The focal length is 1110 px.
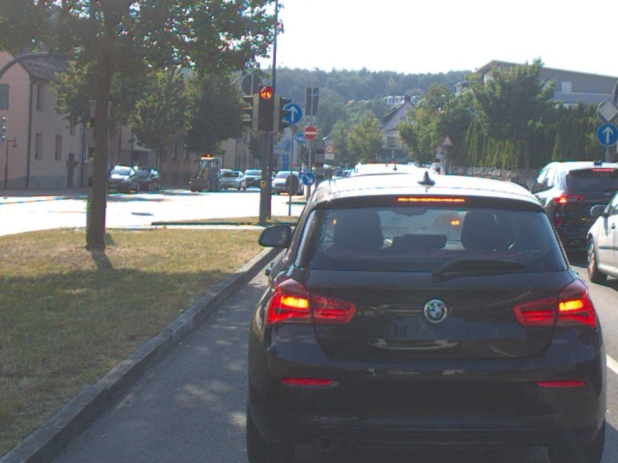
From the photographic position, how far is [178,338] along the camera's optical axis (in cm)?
938

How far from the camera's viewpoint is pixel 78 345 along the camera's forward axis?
28.3 feet

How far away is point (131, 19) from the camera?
1539cm

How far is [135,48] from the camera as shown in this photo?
15.8 m

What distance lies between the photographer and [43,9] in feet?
51.1

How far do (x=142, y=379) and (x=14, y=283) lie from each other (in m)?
5.96

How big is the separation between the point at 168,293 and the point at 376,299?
734cm

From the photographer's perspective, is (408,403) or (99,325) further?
(99,325)

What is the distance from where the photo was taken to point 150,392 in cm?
752

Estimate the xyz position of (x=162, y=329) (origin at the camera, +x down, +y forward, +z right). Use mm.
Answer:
(782, 9526, -1235)

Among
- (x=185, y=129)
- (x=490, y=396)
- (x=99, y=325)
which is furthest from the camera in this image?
(x=185, y=129)

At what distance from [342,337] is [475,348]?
0.58m

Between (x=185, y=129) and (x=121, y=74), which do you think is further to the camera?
(x=185, y=129)

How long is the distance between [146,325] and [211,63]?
8096mm

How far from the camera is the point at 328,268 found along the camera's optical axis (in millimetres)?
5003

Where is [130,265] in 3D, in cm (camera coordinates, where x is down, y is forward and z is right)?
(43, 1554, -246)

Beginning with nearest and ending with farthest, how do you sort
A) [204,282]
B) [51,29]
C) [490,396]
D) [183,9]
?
[490,396], [204,282], [51,29], [183,9]

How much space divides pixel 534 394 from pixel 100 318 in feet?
19.6

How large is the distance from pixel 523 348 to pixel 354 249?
38.2 inches

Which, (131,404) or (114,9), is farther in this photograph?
(114,9)

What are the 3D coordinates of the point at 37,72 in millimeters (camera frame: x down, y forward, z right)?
(-8531, 62953, -15232)

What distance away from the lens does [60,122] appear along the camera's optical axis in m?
66.9

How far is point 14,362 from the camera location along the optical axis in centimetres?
780
